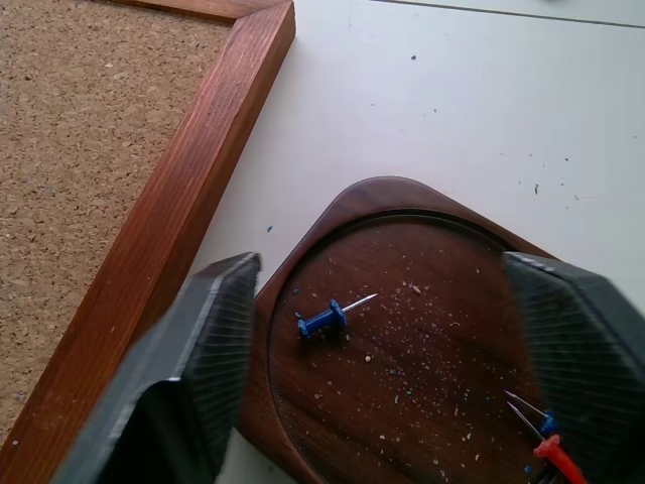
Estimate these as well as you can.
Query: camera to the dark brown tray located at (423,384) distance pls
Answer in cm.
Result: About 11.2 centimeters from the camera.
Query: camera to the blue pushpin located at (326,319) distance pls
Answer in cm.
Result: Somewhere near 11.7 centimeters.
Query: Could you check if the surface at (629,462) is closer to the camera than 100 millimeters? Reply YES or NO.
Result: YES
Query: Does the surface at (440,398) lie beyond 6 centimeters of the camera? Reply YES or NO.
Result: YES
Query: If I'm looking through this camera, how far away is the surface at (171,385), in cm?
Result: It's roughly 5.8 centimeters from the lens.
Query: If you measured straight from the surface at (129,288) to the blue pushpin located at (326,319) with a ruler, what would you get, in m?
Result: They're about 0.057 meters apart.
